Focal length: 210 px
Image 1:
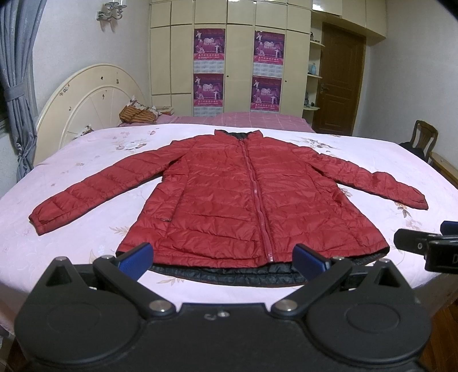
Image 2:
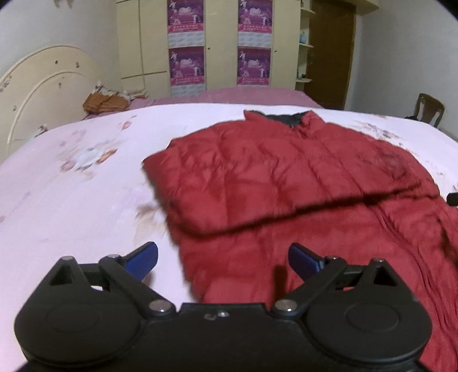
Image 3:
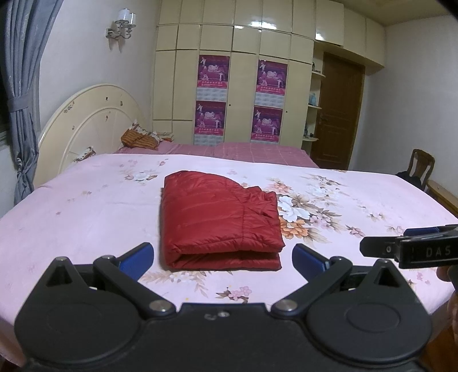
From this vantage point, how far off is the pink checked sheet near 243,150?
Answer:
~2.01 meters
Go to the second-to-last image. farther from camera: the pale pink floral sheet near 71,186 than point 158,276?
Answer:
yep
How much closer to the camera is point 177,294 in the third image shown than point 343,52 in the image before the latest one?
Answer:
1.91 meters
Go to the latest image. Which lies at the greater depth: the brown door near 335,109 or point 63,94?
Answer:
the brown door near 335,109
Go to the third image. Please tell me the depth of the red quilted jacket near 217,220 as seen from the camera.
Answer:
~0.32 meters
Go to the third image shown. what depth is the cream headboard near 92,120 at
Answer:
~1.19 meters
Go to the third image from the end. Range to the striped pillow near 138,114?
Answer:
~1.76 meters
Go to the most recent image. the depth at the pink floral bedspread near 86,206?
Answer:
~0.44 meters
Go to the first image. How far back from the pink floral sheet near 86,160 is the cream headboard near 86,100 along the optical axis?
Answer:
~0.56 meters
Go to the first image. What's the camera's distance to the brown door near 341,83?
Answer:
~2.55 meters
